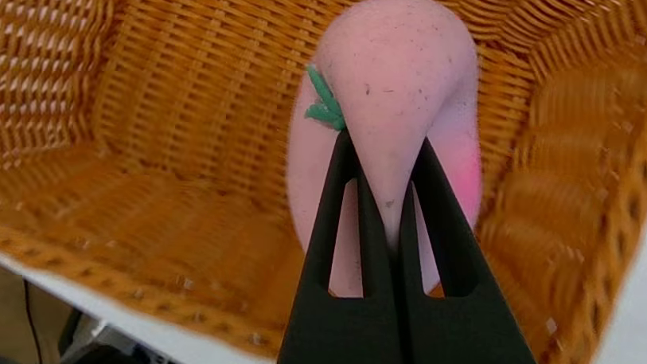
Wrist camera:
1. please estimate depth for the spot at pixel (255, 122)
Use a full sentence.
Looking through the camera, the spot at pixel (255, 122) is about 10.9 inches away.
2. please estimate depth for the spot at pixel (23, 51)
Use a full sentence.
Looking through the camera, the spot at pixel (23, 51) is about 9.5 inches away.
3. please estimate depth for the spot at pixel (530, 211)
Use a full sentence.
Looking through the camera, the spot at pixel (530, 211) is about 8.9 inches away.
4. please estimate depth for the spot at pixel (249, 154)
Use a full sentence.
Looking through the camera, the spot at pixel (249, 154) is about 10.9 inches away.
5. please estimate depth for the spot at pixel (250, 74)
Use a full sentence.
Looking through the camera, the spot at pixel (250, 74) is about 10.9 inches away.
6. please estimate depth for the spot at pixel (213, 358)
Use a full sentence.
Looking through the camera, the spot at pixel (213, 358) is about 11.8 inches away.
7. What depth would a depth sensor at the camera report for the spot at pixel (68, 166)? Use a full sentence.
The camera is separated from the spot at pixel (68, 166) by 10.4 inches.
